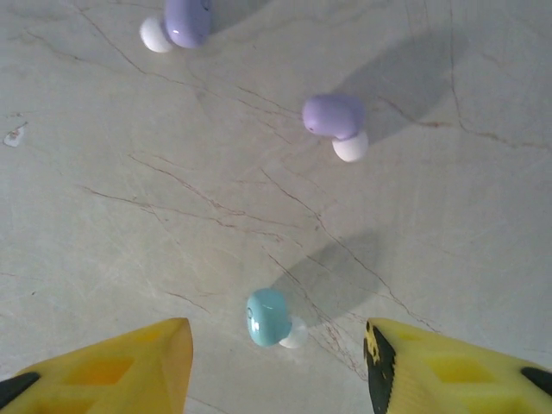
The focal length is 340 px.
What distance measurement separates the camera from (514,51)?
0.415 feet

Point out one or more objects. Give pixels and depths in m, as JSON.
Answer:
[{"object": "loose teal earbud", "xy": [269, 318], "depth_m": 0.122}]

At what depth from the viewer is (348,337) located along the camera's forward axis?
0.454 ft

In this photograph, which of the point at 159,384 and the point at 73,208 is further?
the point at 73,208

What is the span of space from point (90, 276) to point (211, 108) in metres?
0.082

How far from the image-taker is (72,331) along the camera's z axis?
0.137 metres

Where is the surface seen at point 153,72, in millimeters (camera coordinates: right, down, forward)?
(-44, -51, 126)

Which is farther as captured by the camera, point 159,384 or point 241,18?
point 241,18

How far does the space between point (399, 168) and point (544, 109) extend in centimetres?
6.0

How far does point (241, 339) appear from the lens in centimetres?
13.8

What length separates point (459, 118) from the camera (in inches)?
5.08

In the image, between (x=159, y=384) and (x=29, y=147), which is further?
(x=29, y=147)

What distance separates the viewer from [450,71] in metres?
0.127

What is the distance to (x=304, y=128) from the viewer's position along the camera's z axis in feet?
0.423

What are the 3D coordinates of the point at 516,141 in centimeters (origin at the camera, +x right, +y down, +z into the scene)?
(9.5, -2.6, 13.0)

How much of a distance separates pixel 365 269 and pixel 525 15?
112 mm

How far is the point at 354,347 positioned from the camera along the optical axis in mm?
139

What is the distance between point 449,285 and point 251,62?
0.117m
